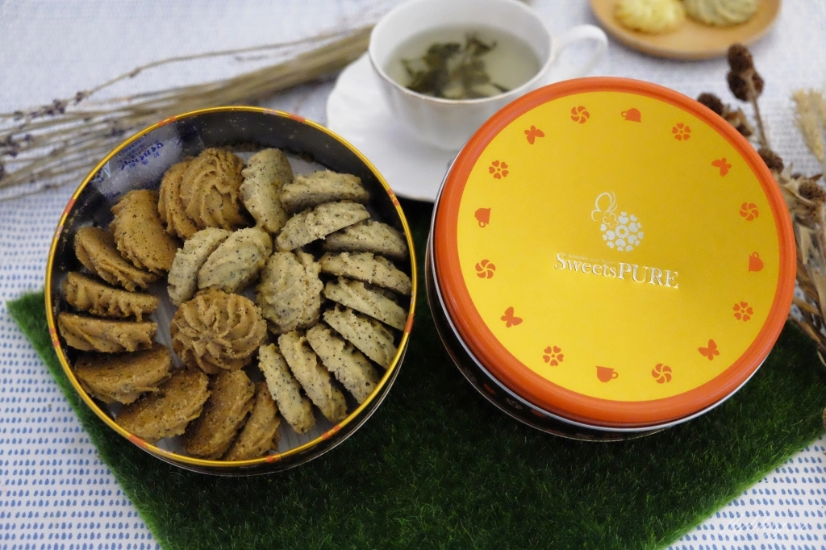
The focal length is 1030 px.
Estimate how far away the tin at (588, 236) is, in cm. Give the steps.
Endpoints: (426, 257), (796, 257)
Actual size ≈ 16.6 cm
Size in pixels = 796 − 426 = 370 px
Depth = focal length × actual size ÷ size in pixels = 1030 × 16.6 ÷ 370 = 46.2 cm
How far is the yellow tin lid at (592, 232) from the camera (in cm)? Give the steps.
Endpoints: (431, 253), (796, 253)
Actual size ≈ 15.7 cm
Size in pixels = 796 − 431 = 365 px
Depth = focal length × actual size ÷ size in pixels = 1030 × 15.7 ÷ 365 = 44.3 cm
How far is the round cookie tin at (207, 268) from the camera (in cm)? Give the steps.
Endpoints: (44, 291), (415, 291)
Actual size ≈ 19.0 cm
Size in pixels = 415 − 44 = 371 px
Depth = focal length × actual size ÷ size in pixels = 1030 × 19.0 ÷ 371 = 52.7 cm
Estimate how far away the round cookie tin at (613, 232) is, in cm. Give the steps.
Endpoints: (434, 252), (795, 252)
Actual size ≈ 15.6 cm
Size in pixels = 795 − 434 = 361 px
Depth = focal length × actual size ÷ size in pixels = 1030 × 15.6 ÷ 361 = 44.5 cm
